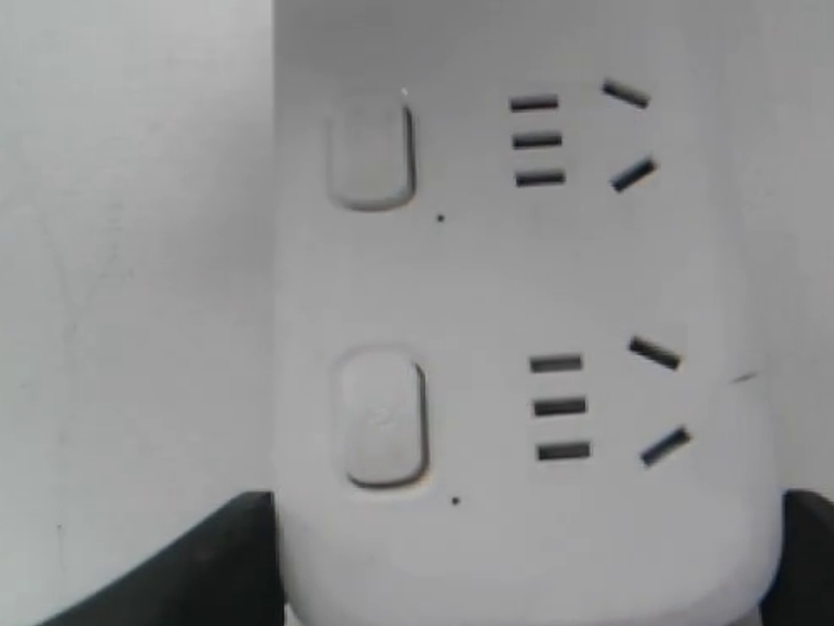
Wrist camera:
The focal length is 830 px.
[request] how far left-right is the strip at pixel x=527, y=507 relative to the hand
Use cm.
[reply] 0.1 left
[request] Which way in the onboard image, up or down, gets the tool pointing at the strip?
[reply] up
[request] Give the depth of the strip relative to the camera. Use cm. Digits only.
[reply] 11.0
